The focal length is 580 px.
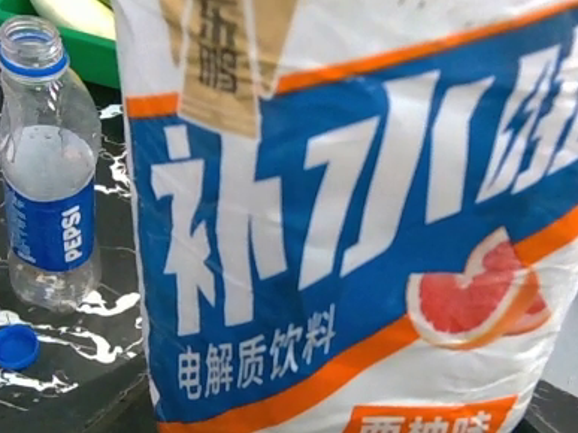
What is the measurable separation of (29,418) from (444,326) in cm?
6.5

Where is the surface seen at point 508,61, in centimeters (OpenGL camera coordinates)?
(1.9, 1.3, -5.0)

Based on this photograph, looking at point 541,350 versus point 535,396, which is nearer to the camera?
point 541,350

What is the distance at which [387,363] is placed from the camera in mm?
63

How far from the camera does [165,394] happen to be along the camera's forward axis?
0.07 m

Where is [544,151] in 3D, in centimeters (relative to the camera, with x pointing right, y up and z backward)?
(2.4, 0.6, -5.3)

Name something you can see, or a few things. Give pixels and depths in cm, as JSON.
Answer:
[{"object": "Pepsi bottle", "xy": [48, 170], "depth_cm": 33.8}]

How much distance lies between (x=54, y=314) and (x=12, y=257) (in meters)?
0.07

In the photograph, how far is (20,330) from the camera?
0.43m

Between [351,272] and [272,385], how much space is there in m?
0.02

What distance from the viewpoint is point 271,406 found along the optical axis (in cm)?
6.6

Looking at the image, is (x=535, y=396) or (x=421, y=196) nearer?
(x=421, y=196)

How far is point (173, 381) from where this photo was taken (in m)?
0.07

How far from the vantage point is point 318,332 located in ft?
0.20

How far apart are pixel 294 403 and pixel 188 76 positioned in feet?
0.12

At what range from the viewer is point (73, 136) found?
1.102ft

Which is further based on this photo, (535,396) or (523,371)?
(535,396)

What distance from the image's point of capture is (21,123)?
12.56 inches
